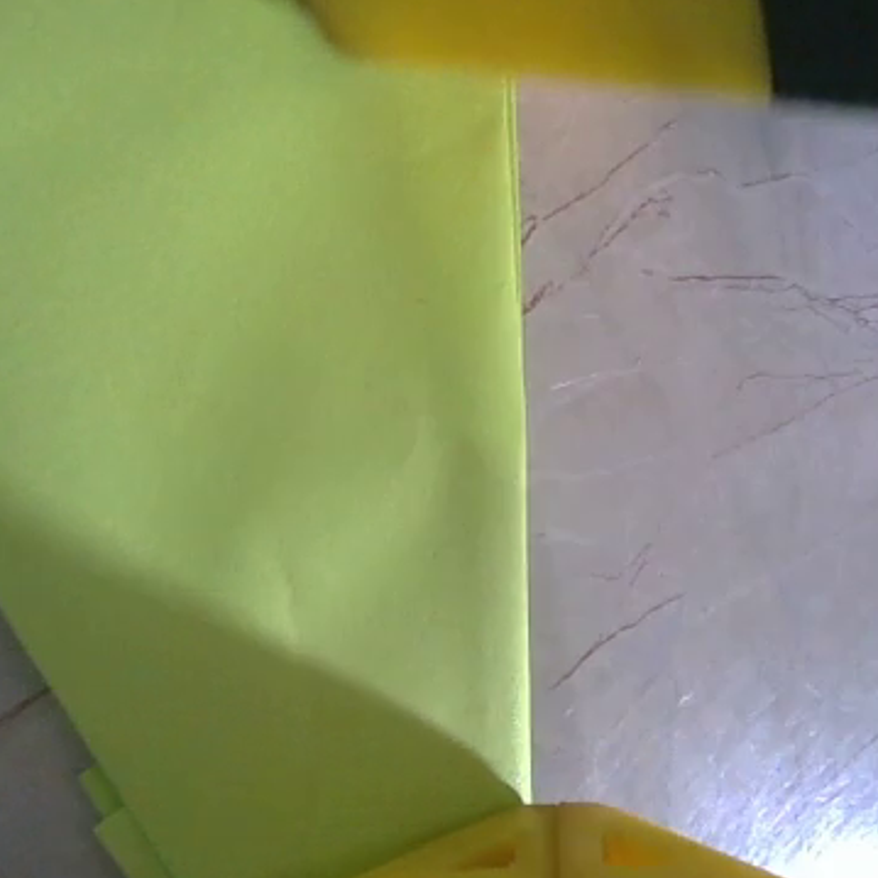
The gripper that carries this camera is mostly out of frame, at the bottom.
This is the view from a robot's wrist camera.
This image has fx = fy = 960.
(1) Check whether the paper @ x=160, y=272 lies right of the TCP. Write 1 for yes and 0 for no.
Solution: 0
